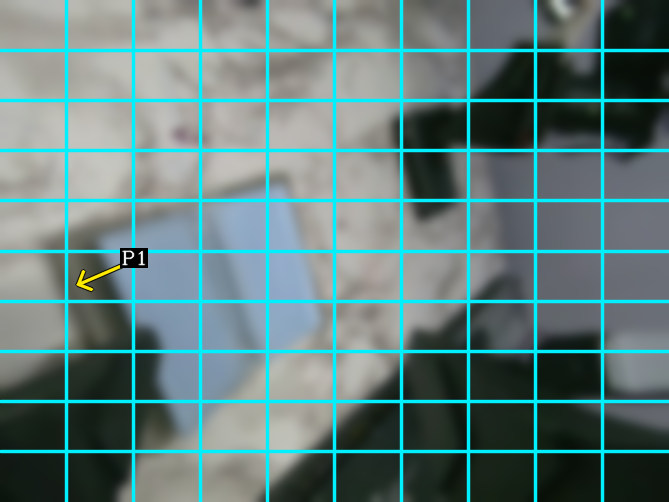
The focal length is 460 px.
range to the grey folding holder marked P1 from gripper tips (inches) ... 4
